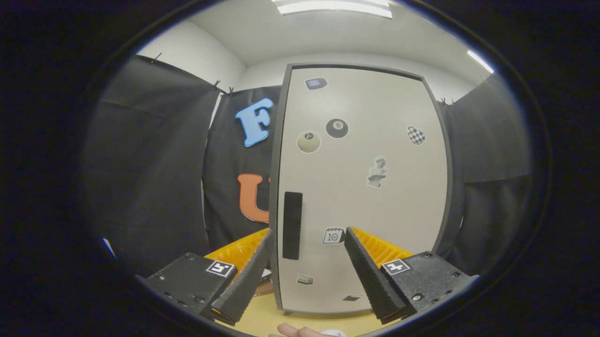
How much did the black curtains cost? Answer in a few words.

Can't tell from the photo.

Find the depth of pixel x=382, y=144. Report lengths in cm.

Roughly 27.7cm

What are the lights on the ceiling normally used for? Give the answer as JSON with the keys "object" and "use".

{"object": "ceiling lights", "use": "lighting up the room"}

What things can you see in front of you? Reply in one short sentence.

I see a pale panel with a dark frame covered in stickers, large blue and orange letters, black curtains, ceiling lights, part of a hand and my two gripper jaws.

